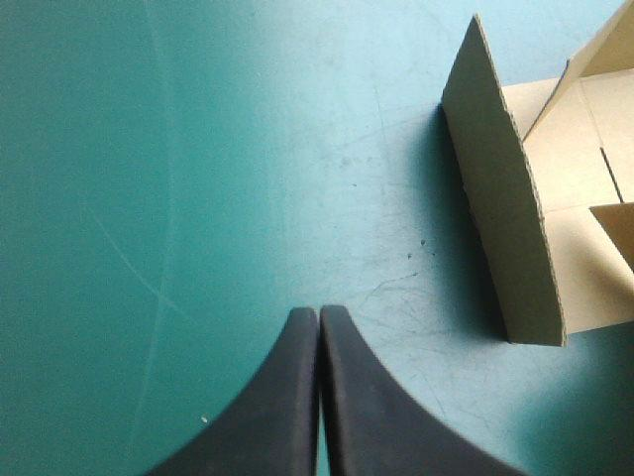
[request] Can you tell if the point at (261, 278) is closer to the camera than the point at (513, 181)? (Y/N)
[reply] N
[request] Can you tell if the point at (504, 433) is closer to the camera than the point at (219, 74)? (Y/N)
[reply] Y
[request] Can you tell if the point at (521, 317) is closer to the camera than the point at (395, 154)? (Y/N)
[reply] Y
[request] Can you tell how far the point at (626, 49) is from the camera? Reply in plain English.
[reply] The depth of the point at (626, 49) is 33.3 centimeters.
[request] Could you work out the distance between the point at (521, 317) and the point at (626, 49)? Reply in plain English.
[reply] The distance separating the point at (521, 317) and the point at (626, 49) is roughly 19.8 centimeters.
